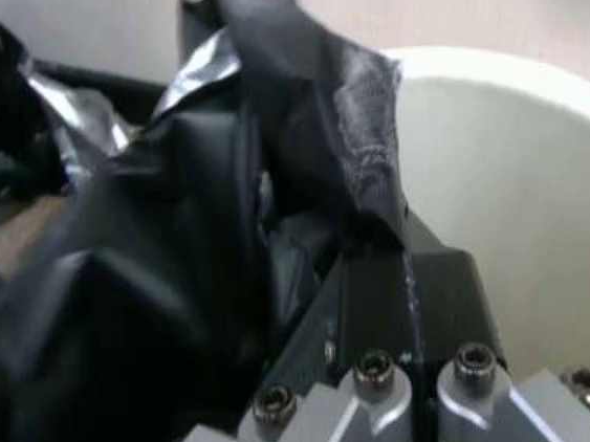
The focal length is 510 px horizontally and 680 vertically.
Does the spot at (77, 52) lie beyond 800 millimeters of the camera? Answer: no
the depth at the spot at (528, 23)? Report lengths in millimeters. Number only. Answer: 438
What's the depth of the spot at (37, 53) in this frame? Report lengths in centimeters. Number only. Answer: 61.7
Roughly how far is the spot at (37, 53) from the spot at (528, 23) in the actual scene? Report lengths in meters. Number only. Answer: 0.537
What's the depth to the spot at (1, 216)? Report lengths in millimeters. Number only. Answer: 556
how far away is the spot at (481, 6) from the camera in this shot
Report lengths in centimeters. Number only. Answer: 44.2
